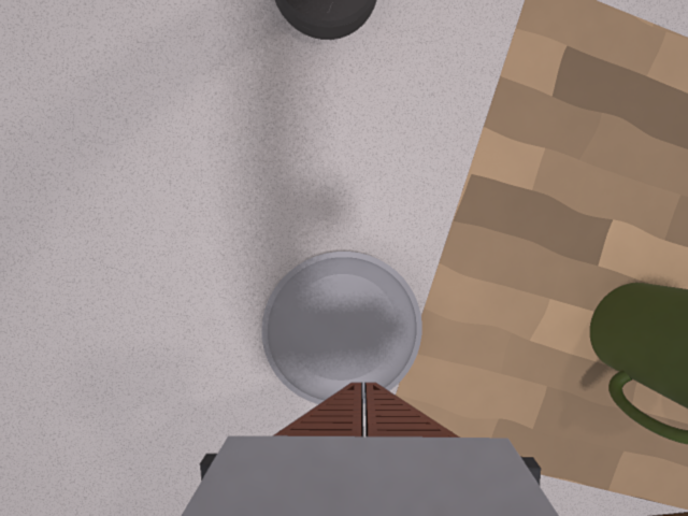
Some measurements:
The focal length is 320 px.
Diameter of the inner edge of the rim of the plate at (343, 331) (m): 0.13 meters
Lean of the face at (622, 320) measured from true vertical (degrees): 2°
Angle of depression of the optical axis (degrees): 83°
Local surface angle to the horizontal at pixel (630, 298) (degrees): 88°
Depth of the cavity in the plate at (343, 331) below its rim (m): 0.01 meters
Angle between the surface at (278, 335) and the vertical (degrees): 70°
